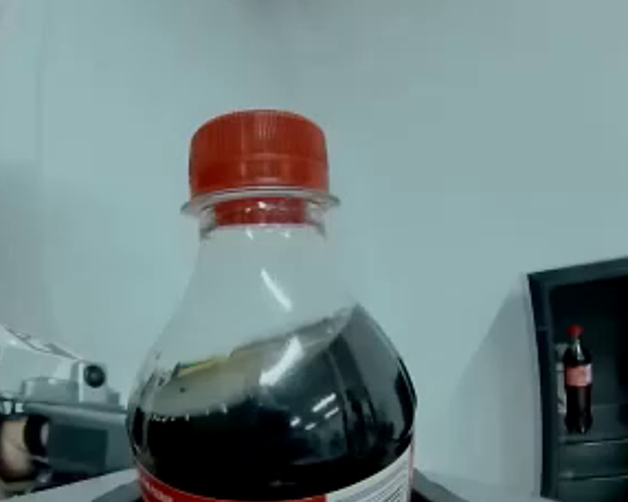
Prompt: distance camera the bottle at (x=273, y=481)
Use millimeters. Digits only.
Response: 47

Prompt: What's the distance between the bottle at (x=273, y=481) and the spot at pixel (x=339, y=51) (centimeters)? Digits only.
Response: 134.7

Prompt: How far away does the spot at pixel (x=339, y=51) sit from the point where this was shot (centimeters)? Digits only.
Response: 115.2

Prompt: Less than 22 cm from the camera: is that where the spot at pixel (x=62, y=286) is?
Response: Nope

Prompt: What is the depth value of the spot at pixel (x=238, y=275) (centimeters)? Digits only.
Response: 6.7

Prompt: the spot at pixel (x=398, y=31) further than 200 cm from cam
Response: Nope

